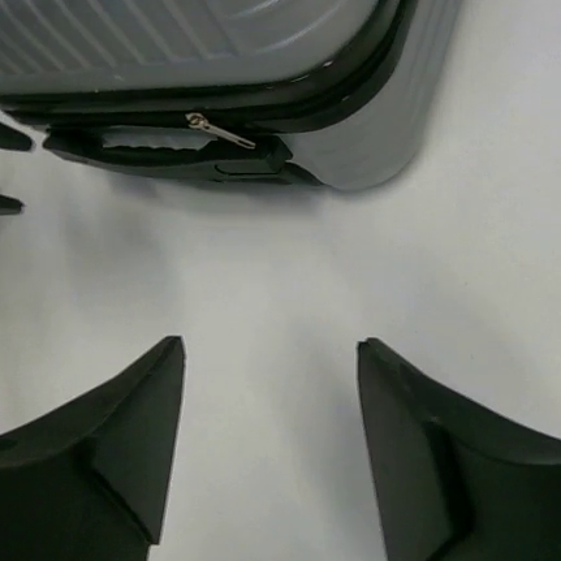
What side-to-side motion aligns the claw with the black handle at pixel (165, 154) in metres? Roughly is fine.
0.07 m left
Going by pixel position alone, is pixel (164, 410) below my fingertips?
yes
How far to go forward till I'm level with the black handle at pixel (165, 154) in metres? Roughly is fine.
0.20 m
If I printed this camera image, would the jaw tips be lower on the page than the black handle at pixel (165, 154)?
yes
